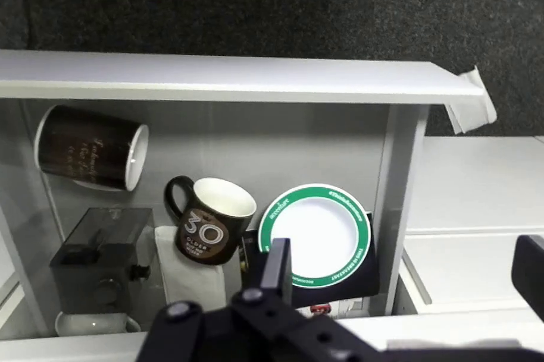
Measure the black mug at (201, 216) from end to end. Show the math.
True size: about 11.9 cm
Edges: (183, 253), (220, 179)
Size in the image = sqrt((220 - 183)^2 + (253 - 179)^2) = 83 px
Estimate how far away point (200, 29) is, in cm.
109.1
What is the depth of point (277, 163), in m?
0.599
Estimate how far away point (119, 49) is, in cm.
108.7
